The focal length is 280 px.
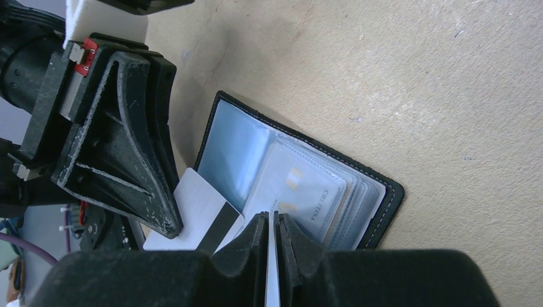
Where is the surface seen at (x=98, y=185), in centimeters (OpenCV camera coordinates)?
(-12.3, 2.0, 19.1)

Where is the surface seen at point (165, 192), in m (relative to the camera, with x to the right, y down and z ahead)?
(-0.075, 0.025, 0.189)

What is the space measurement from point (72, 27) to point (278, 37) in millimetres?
120

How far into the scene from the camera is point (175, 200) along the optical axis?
0.198 metres

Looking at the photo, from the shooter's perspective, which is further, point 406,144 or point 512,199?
point 406,144

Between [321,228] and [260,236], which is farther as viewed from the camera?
[321,228]

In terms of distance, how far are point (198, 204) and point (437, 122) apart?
6.03 inches

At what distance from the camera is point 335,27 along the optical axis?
162mm

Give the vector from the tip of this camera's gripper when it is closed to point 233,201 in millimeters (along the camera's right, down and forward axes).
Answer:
(-27, -5, 47)

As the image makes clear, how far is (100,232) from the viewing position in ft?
1.146

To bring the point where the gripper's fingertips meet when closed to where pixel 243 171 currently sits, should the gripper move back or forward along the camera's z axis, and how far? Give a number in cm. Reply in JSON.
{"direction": "forward", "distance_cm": 4.3}

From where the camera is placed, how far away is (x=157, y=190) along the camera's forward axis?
187 millimetres

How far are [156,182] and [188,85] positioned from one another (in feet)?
0.372

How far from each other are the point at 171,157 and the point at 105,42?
0.275 ft

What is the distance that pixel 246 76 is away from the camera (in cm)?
20.9

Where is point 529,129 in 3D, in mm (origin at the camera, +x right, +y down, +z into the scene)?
(97, -10, 105)

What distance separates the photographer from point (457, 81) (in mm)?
121

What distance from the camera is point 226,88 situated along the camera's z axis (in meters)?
0.223

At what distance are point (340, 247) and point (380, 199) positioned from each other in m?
0.031

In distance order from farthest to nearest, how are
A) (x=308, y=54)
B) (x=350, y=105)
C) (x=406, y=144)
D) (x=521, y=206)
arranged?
(x=308, y=54), (x=350, y=105), (x=406, y=144), (x=521, y=206)

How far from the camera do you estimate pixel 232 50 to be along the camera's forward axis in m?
0.222

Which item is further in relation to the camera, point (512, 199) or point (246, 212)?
point (246, 212)

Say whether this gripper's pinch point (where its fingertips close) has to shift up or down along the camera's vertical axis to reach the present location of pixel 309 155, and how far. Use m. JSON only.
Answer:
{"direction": "up", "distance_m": 0.036}

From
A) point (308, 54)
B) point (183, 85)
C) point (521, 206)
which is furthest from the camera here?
point (183, 85)

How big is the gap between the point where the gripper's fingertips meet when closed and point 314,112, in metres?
0.071

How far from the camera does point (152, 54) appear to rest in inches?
7.33

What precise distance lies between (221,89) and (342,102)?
0.111m
